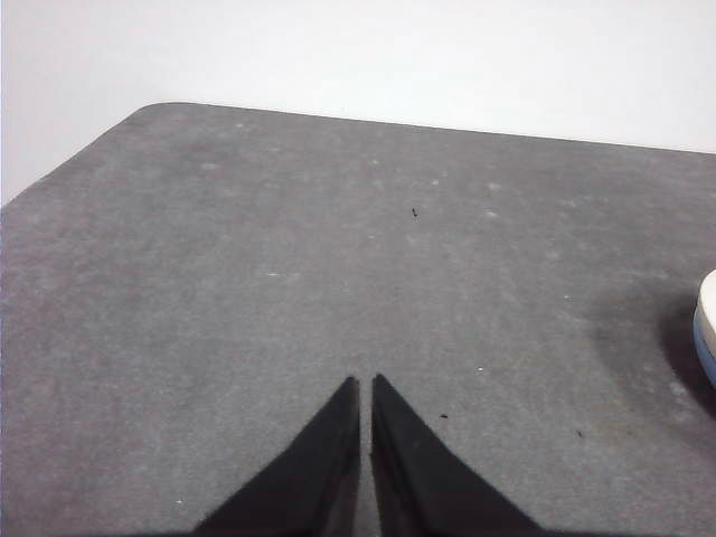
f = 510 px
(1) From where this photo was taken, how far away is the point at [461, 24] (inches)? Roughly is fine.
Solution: 25 in
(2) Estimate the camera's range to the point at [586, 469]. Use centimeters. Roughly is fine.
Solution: 25 cm
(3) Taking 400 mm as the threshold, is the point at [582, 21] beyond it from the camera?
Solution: yep
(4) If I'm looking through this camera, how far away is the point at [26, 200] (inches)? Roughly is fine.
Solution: 17 in
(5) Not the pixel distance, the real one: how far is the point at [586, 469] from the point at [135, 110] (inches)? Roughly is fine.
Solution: 27 in
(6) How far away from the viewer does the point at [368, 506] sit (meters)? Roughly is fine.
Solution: 0.23 m
